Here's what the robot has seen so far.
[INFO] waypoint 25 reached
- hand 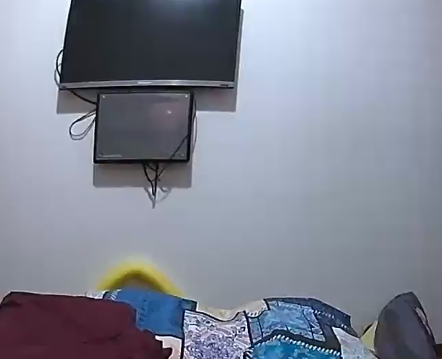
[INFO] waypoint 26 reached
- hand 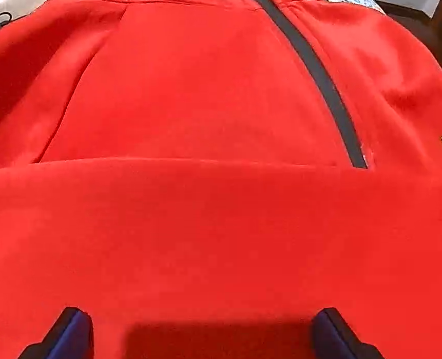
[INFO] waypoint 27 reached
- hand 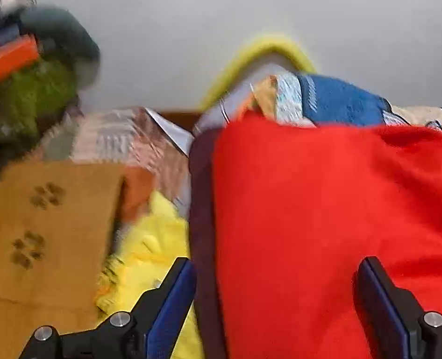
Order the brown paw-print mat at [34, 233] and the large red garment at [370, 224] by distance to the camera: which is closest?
the large red garment
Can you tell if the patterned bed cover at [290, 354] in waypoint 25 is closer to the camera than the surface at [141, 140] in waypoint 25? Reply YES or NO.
YES
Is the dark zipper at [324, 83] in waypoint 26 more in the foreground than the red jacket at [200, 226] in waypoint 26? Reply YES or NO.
NO
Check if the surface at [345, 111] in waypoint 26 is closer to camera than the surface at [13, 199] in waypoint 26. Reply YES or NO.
NO
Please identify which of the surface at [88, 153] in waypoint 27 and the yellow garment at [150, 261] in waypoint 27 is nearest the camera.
the yellow garment at [150, 261] in waypoint 27
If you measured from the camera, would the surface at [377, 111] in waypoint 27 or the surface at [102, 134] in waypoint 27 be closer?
the surface at [377, 111] in waypoint 27
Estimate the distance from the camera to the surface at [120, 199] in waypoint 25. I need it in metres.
~1.70 m
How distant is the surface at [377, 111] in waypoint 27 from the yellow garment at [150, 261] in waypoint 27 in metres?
~0.51 m
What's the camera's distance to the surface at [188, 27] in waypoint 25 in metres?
~1.64 m
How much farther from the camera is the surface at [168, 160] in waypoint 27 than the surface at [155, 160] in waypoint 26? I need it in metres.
0.57 m
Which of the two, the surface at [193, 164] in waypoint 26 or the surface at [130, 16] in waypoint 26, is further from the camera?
the surface at [130, 16] in waypoint 26
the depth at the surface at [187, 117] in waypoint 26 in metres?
~0.14 m
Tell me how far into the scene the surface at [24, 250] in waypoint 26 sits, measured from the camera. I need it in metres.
~0.10 m
